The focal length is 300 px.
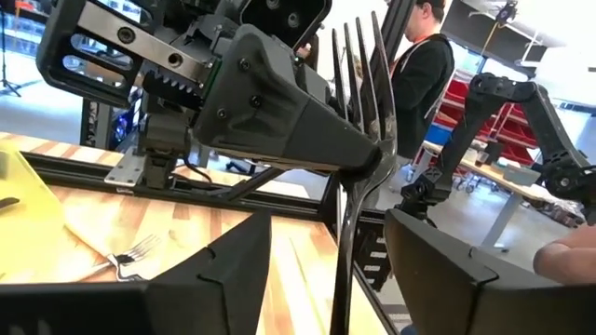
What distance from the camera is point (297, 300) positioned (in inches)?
17.13

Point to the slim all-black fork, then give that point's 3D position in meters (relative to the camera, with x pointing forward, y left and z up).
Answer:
(385, 160), at (0.121, -0.034, 0.004)

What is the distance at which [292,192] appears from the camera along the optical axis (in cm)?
77.6

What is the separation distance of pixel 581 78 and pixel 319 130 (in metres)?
5.832

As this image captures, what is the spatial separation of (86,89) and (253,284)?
0.102 meters

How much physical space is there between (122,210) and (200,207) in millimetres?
134

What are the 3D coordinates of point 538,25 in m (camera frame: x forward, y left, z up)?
(4.310, -3.429, 2.092)

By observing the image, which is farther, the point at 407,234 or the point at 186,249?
the point at 186,249

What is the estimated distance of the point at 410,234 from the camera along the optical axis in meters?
0.087

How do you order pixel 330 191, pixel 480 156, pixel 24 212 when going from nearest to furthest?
pixel 24 212, pixel 330 191, pixel 480 156

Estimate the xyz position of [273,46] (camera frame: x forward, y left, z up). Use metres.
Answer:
(0.135, 0.012, 0.056)

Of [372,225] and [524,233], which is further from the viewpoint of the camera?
[524,233]

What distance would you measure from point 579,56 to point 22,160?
19.468ft

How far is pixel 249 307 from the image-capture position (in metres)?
0.078

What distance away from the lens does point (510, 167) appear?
8.667ft

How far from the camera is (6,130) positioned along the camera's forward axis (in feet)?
7.288

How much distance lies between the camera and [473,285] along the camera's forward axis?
0.060 meters

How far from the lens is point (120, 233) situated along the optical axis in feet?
1.479
